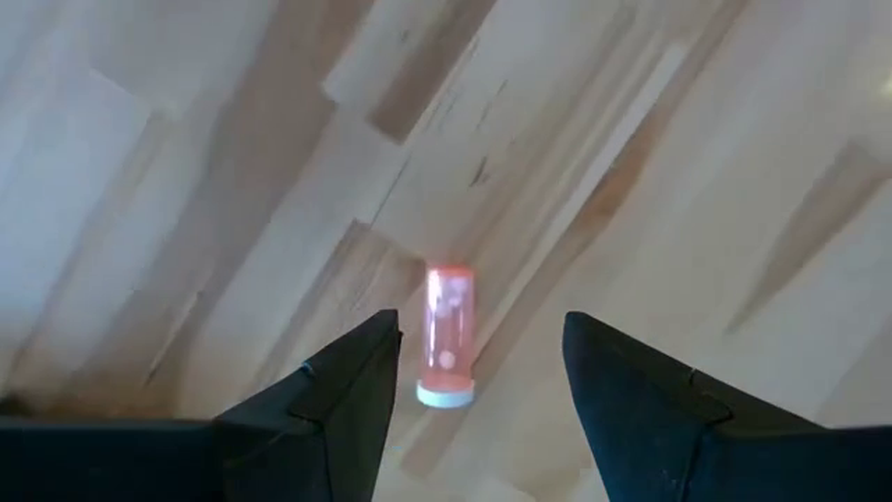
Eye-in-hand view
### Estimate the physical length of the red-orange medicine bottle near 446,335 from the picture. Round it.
around 3 in

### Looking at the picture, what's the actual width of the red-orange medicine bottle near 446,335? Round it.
around 1 in

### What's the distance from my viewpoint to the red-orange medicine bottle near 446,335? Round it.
around 9 in

